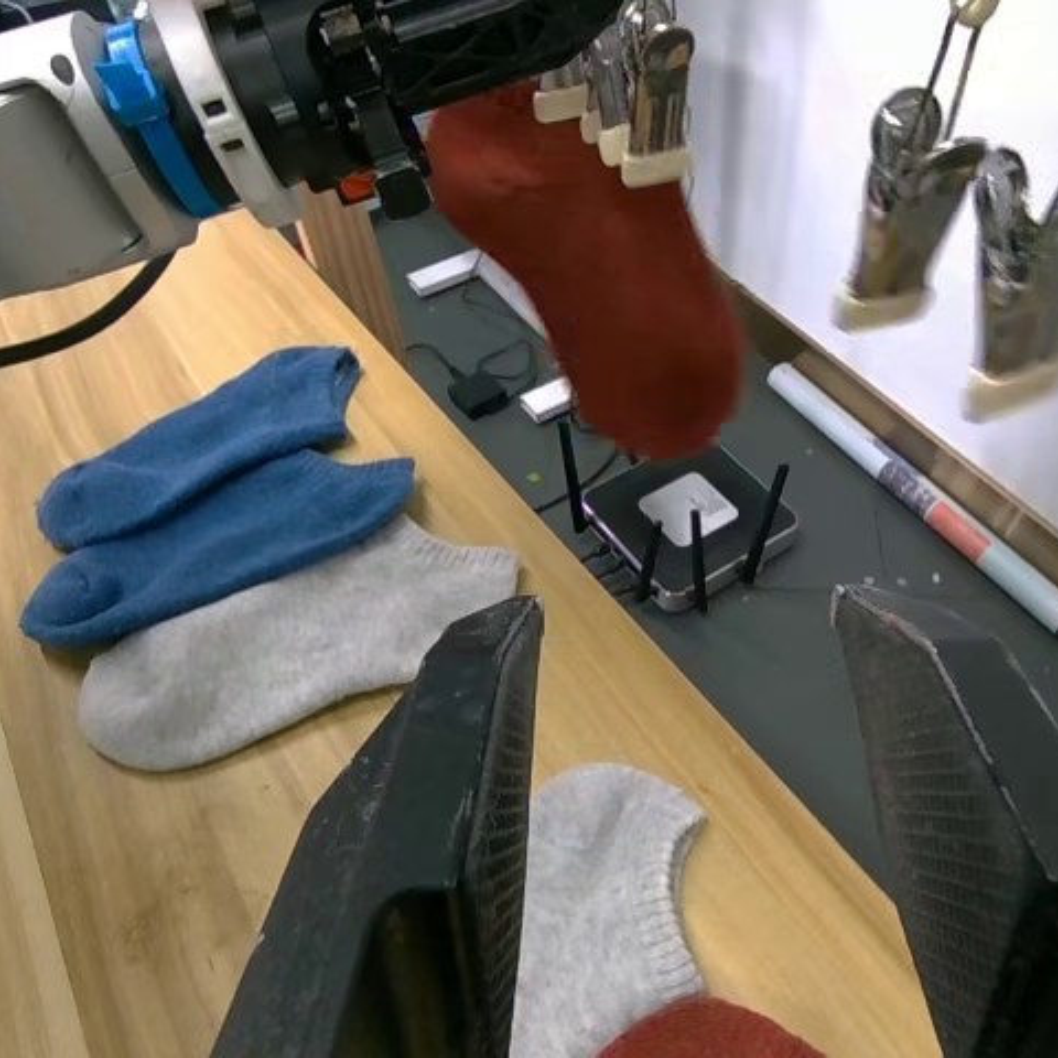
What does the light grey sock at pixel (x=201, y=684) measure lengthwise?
19.0cm.
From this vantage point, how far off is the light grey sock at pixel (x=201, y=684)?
34.8cm.
